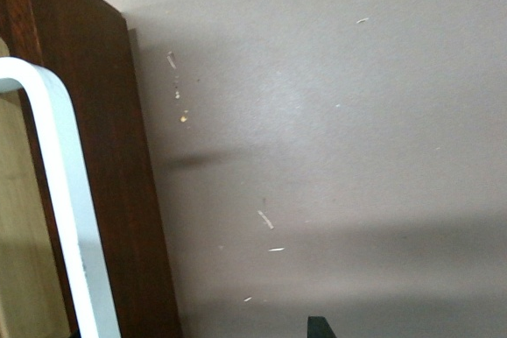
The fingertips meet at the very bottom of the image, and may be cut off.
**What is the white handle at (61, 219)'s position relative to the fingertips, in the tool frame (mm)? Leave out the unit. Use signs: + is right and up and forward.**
[-52, 57, -34]

